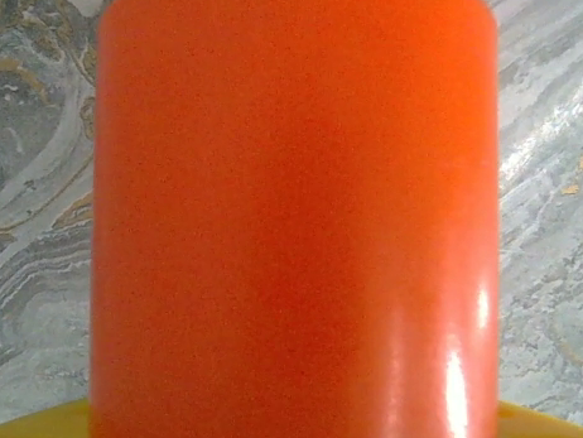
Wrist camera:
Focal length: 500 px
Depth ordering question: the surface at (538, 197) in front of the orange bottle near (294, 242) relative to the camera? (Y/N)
N
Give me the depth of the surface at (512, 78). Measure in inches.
4.8 inches
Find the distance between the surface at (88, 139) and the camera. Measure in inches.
4.5 inches
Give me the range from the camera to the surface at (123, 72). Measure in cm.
6.3 centimeters
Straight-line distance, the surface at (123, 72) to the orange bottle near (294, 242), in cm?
3.1 centimeters
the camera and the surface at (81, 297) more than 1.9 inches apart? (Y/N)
Y
